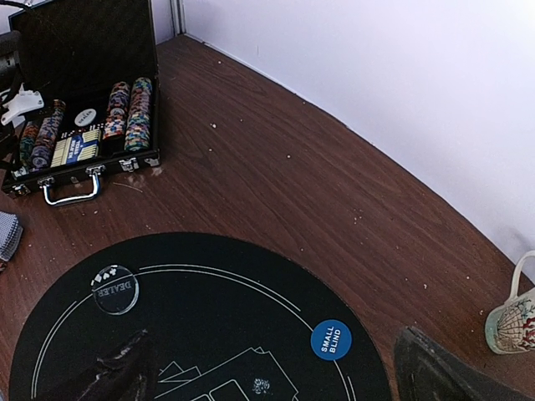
**If the patterned mug located at (504, 325) and the blue button located at (331, 338) swapped places, would the patterned mug located at (504, 325) end up farther left in the picture?
(A) no
(B) yes**
B

**Swiping the patterned mug located at (504, 325) toward the gripper: left or right, from the camera's view?
(A) left
(B) right**
A

**From the camera's perspective, if the gripper moves sideways to knock the blue button located at (331, 338) aside, is the gripper side farthest from the blue button located at (331, 338) its left or right?
(A) right
(B) left**
B

